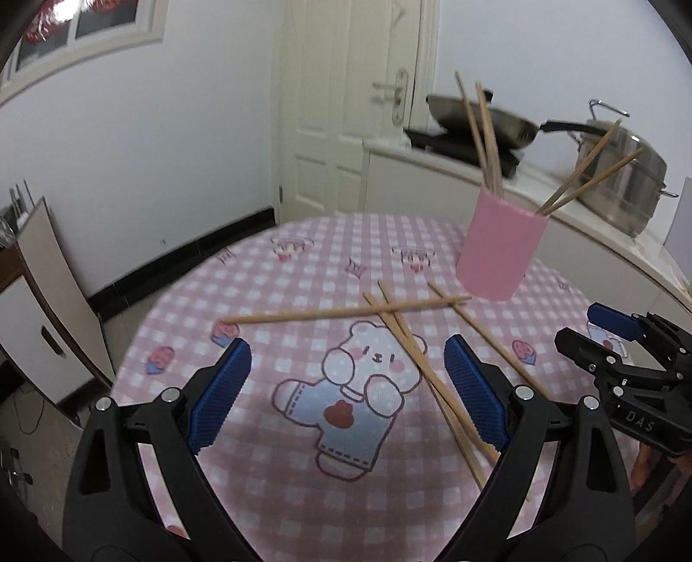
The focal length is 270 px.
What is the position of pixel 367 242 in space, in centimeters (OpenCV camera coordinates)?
(2.4, -3.1, 34.1)

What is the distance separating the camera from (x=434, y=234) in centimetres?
37.2

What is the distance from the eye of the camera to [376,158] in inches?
23.04

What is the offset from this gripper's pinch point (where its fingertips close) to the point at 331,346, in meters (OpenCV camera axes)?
(-0.014, 0.029, 0.078)

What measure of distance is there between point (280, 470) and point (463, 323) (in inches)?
7.91

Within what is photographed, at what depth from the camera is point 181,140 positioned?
1062 mm

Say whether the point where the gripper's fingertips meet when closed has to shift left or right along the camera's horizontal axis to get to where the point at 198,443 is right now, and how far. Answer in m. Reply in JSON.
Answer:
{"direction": "left", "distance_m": 0.044}

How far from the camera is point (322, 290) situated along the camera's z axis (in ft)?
0.856

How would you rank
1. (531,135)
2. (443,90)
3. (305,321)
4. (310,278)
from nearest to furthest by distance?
(305,321)
(310,278)
(531,135)
(443,90)

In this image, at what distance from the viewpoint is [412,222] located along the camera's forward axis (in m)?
0.395

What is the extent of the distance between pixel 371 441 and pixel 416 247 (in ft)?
0.818

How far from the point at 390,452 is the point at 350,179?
126.7 cm

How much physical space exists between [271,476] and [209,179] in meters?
1.534

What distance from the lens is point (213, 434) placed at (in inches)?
2.65

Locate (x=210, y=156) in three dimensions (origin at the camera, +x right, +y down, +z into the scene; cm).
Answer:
(-76.5, -61.0, 125.0)

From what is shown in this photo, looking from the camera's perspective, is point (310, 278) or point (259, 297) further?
point (310, 278)

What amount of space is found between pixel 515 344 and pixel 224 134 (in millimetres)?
1566

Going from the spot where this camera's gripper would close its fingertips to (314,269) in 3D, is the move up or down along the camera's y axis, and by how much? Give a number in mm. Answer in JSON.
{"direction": "up", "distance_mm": 32}

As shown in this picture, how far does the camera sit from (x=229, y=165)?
1376 millimetres

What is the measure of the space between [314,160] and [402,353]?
4.425 feet

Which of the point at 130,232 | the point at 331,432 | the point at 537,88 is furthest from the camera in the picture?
the point at 130,232

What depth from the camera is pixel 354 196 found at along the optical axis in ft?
4.311

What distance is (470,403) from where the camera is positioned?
0.275ft

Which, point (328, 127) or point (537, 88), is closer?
point (537, 88)

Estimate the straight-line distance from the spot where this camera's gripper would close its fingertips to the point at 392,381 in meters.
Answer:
0.081

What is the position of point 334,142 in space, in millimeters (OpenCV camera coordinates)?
(-73, -616, 1235)

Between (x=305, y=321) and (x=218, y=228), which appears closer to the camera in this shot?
(x=305, y=321)
